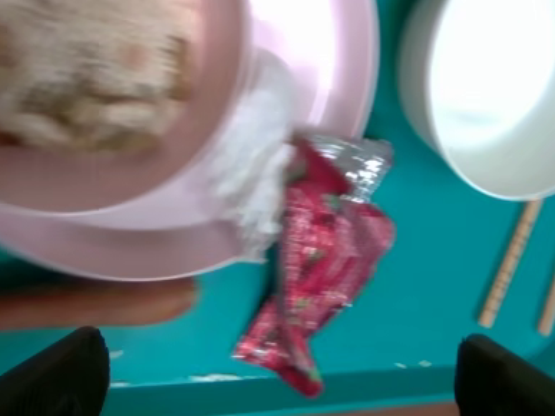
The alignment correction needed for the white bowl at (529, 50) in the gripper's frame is 13.0 cm to the right and 2.9 cm up.
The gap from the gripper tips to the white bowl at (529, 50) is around 22.5 cm.
